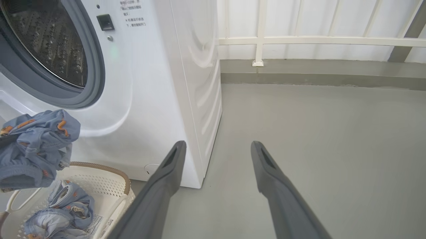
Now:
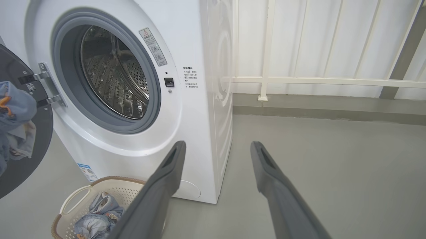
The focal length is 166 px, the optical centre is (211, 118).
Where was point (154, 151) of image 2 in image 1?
[112, 130]
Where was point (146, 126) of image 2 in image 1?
[94, 97]
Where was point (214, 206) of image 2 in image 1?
[198, 191]
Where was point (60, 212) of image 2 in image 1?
[7, 209]
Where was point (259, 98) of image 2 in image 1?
[253, 63]
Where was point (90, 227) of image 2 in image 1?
[45, 225]
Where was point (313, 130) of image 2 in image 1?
[314, 99]
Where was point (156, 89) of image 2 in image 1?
[91, 38]
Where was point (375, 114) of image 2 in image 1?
[384, 78]
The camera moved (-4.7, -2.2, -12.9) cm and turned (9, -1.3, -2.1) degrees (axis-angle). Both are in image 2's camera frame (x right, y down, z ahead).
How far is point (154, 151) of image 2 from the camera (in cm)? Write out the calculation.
Same point in image 1: (112, 130)
Lens distortion: small
Corrected for the turn = (112, 130) rotated by (-9, 1.3, 2.1) degrees = (114, 153)
Shift in x = 114 - 154 = -40 px
Pixels from centre = 114 - 211 = -97 px
Depth = (focal length · move right - pixels from centre · move ahead) / shift = (166 · (-4.7) - (-97) · (-12.9)) / (-40) = (-780.2 - 1251.3) / (-40) = -2031.5 / (-40) = 50.8 cm
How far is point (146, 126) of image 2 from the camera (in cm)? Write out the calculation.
Same point in image 1: (94, 97)
Lens distortion: small
Corrected for the turn = (94, 97) rotated by (-9, 1.3, 2.1) degrees = (101, 119)
Shift in x = 101 - 146 = -45 px
Pixels from centre = 101 - 211 = -110 px
Depth = (focal length · move right - pixels from centre · move ahead) / shift = (166 · (-4.7) - (-110) · (-12.9)) / (-45) = (-780.2 - 1419) / (-45) = -2199.2 / (-45) = 48.9 cm
